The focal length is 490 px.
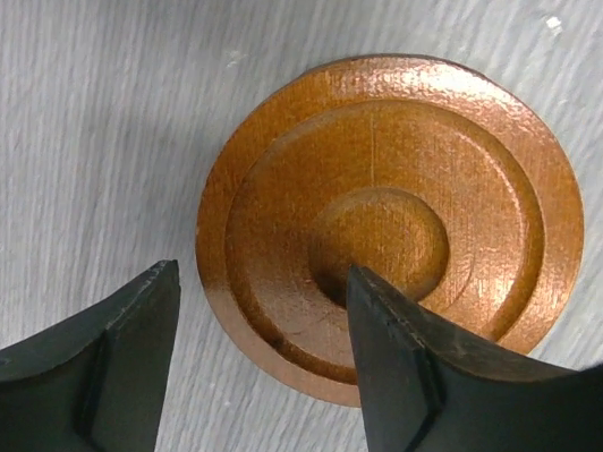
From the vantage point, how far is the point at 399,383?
0.310 feet

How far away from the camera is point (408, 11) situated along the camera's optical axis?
0.426 feet

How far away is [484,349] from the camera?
0.281ft

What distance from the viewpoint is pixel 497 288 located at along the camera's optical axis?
14.5cm

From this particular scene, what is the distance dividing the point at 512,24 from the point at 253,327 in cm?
11.2

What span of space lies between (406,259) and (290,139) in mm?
49

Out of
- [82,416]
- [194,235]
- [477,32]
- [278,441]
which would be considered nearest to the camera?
[82,416]

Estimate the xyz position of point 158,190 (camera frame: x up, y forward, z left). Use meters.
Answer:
(0.011, 0.152, 0.045)

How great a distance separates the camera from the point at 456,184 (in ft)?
0.450

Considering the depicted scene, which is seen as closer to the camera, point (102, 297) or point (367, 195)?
point (367, 195)

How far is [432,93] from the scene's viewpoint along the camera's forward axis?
0.421ft

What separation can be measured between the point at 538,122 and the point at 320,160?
0.057 meters

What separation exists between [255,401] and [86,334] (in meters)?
0.103

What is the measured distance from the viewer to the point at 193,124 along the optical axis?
0.471 ft

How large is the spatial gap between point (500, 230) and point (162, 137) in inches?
4.00

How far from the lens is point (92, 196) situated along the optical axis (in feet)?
0.505

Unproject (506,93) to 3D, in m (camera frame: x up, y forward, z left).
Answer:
(0.034, 0.128, -0.052)

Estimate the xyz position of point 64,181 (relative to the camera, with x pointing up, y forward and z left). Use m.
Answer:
(0.014, 0.153, 0.077)

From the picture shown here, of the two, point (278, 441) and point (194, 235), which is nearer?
point (194, 235)

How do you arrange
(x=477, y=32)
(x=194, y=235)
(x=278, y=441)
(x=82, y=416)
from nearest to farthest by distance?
(x=82, y=416) → (x=477, y=32) → (x=194, y=235) → (x=278, y=441)

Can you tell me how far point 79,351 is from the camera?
79 millimetres

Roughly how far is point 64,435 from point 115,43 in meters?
0.110

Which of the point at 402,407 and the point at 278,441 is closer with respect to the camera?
the point at 402,407
